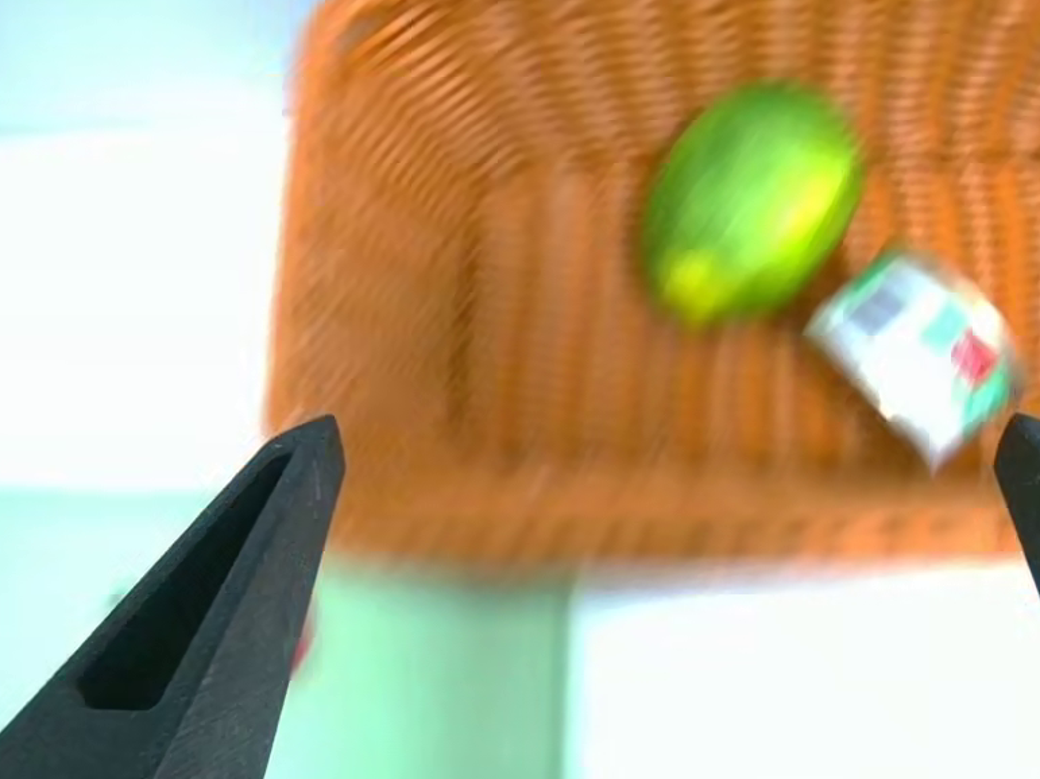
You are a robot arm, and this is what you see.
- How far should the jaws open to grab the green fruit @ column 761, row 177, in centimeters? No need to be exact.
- 8 cm
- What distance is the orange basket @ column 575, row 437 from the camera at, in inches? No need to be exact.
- 13 in
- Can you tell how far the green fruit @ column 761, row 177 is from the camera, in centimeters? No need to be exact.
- 27 cm
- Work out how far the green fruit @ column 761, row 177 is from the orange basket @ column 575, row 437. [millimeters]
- 115 mm
